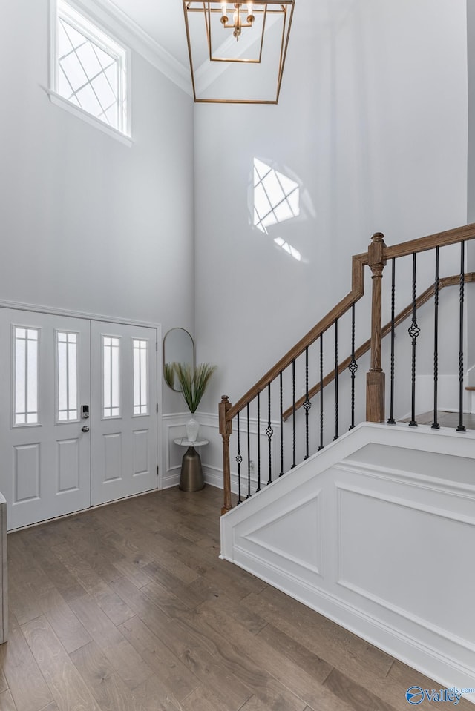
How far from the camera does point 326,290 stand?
3.26 meters

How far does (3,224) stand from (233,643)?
11.8 ft

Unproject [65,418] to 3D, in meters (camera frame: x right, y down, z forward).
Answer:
(-1.71, 0.63, 3.40)

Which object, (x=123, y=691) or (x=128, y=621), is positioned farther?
(x=128, y=621)

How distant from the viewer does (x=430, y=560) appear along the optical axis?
5.24ft

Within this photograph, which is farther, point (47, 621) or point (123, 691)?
point (47, 621)

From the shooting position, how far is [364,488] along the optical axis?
1826 millimetres

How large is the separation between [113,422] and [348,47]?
4366 mm

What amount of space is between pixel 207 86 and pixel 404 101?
2.96 meters

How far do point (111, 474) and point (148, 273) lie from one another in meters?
2.34

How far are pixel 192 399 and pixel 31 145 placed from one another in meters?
3.07

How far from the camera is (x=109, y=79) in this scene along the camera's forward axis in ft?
13.1

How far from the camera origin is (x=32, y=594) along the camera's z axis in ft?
7.19

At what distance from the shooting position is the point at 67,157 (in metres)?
3.49

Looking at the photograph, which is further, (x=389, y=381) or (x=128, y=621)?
(x=389, y=381)

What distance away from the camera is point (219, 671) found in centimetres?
162

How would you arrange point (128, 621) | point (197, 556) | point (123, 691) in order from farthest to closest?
point (197, 556) > point (128, 621) > point (123, 691)

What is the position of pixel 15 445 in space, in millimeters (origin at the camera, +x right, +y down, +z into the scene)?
(-1999, 814, 3064)

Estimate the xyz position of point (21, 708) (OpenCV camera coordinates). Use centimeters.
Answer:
(-91, 150, 144)

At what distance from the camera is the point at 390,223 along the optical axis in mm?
2852

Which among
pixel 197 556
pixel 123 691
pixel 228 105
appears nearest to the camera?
pixel 123 691

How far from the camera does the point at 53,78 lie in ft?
11.2

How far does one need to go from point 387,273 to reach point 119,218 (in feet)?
9.62
